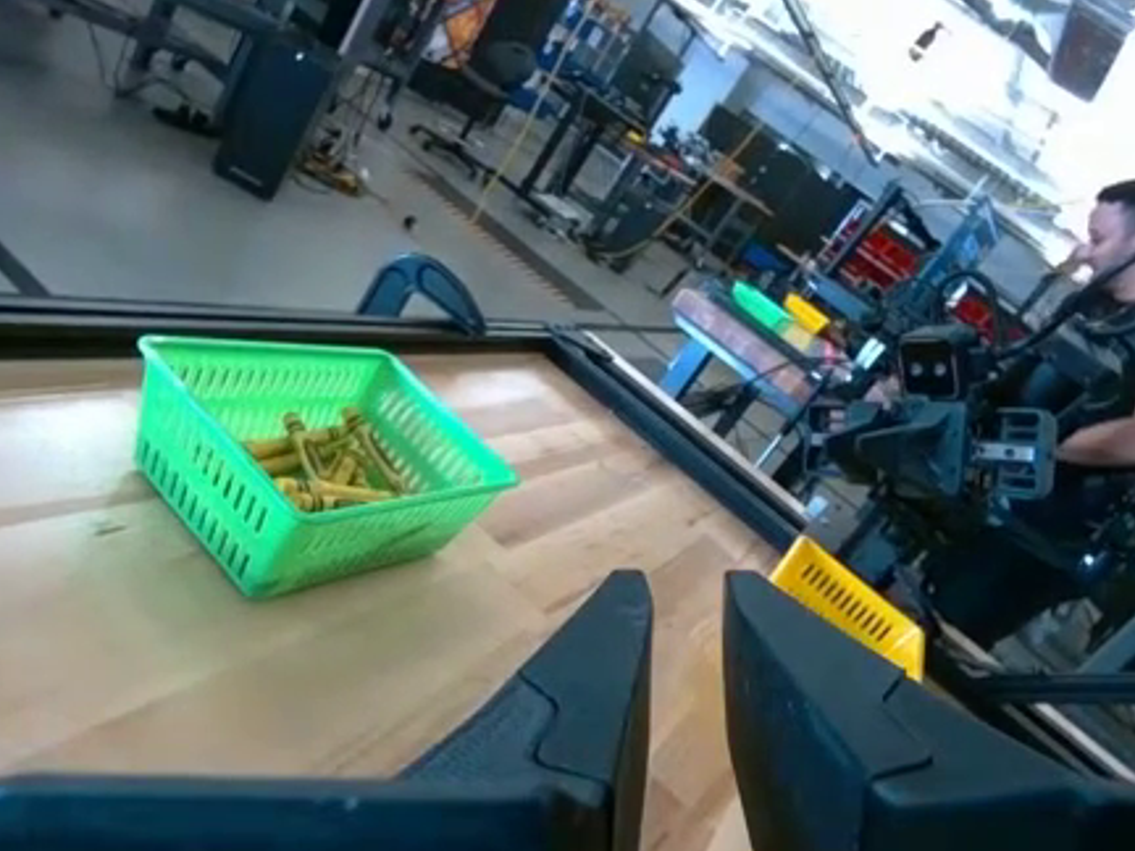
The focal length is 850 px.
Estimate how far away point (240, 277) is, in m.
2.737
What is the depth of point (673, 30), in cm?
446.7
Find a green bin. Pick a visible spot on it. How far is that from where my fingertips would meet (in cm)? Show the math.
Where the fingertips would meet: at (693, 615), depth ~ 11.0 cm
Green bin: at (222, 384), depth ~ 38.0 cm
Ahead = object depth - fingertip depth = 38.0 - 11.0 = 27.0 cm
Right of the fingertips ~ -18.7 cm
Down from the fingertips ~ -5.6 cm
Straight-line distance = sqrt(ahead**2 + right**2 + down**2) = sqrt(27.0**2 + (-18.7)**2 + (-5.6)**2) = 33.3 cm
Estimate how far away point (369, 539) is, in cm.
37.0
